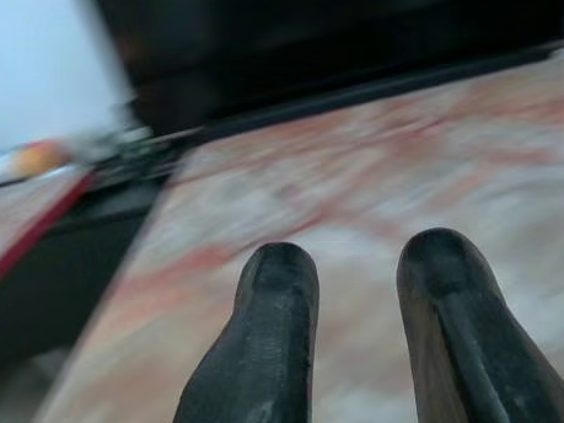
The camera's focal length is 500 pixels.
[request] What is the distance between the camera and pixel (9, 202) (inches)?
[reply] 34.4 inches
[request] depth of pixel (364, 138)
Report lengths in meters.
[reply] 0.653 meters
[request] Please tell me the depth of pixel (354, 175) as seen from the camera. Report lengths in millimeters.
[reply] 552 millimeters
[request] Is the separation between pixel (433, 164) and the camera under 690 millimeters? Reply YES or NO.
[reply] YES
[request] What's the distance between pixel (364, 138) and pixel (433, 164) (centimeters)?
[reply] 14.8 centimeters
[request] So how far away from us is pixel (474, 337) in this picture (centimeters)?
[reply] 6.5 centimeters
